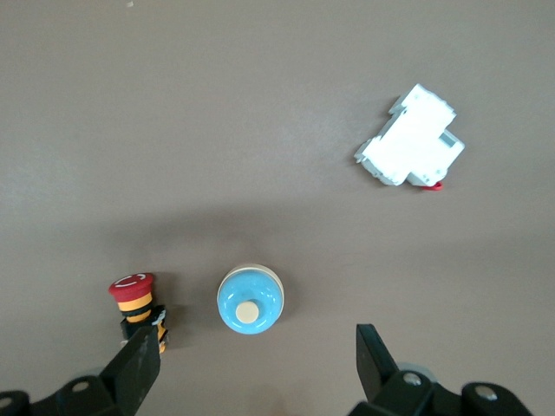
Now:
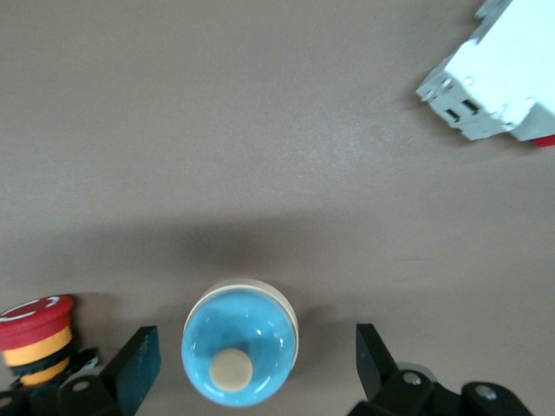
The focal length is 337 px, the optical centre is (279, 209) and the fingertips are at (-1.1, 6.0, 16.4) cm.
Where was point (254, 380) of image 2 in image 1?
[260, 317]
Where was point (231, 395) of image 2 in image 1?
[247, 327]
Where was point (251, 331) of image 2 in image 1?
[257, 292]
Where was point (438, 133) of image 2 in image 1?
[367, 180]
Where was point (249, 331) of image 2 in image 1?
[256, 292]
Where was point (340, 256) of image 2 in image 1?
[308, 251]
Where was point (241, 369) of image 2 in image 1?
[253, 312]
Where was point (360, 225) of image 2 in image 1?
[320, 232]
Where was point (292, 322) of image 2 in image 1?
[280, 288]
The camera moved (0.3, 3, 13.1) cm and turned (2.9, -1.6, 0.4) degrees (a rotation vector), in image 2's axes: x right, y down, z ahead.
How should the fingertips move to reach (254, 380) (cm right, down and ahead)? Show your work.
Match in image 1: (260, 317)
Lens distortion: small
With the camera's turn undone = (260, 317) rotated by (-2.9, 1.6, -0.4) degrees = (270, 336)
Disparity in y = 336 - 380 = -44 px
Pixels from centre = 336 - 209 = 127 px
Depth = (focal length × move down - pixels from centre × move ahead) / disparity = (337 × 3 - 127 × 13.1) / (-44) = (1011 - 1663.7) / (-44) = -652.7 / (-44) = 14.8 cm
Right of the camera = (x - centre x) × depth / focal length = (254 - 279) × 14.8 / 337 = -1.1 cm
Down from the camera = (y - centre y) × depth / focal length = (380 - 209) × 14.8 / 337 = 7.5 cm
From the fingertips = (right, down, depth) - fingertips = (-1.1, 7.5, 14.8) - (-1.1, 6.0, 16.4) = (0.0, 1.5, -1.6) cm
Would the fingertips close on that exact spot? maybe
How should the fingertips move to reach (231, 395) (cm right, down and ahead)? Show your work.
Match in image 1: (247, 327)
Lens distortion: small
With the camera's turn undone = (247, 327) rotated by (-2.9, 1.6, -0.4) degrees = (257, 346)
Disparity in y = 346 - 395 = -49 px
Pixels from centre = 346 - 209 = 137 px
Depth = (focal length × move down - pixels from centre × move ahead) / disparity = (337 × 3 - 137 × 13.1) / (-49) = (1011 - 1794.7) / (-49) = -783.7 / (-49) = 16.0 cm
Right of the camera = (x - centre x) × depth / focal length = (231 - 279) × 16.0 / 337 = -2.3 cm
Down from the camera = (y - centre y) × depth / focal length = (395 - 209) × 16.0 / 337 = 8.8 cm
From the fingertips = (right, down, depth) - fingertips = (-2.3, 8.8, 16.0) - (-1.1, 6.0, 16.4) = (-1.2, 2.8, -0.4) cm
Would the fingertips close on that exact spot? no
